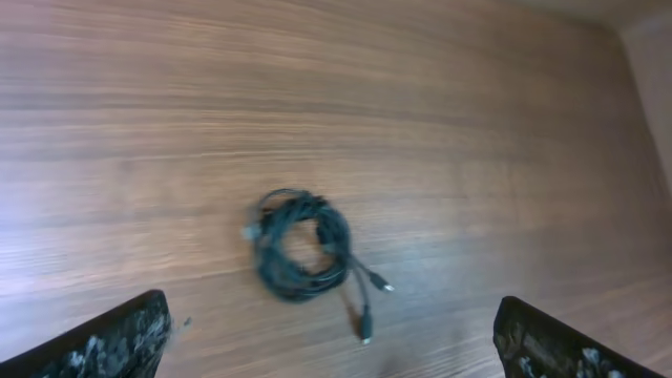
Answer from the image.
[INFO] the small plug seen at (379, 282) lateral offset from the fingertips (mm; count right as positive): 46
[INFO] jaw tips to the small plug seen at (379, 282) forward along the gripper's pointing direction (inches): 8.3
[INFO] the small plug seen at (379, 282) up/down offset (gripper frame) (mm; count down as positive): 175
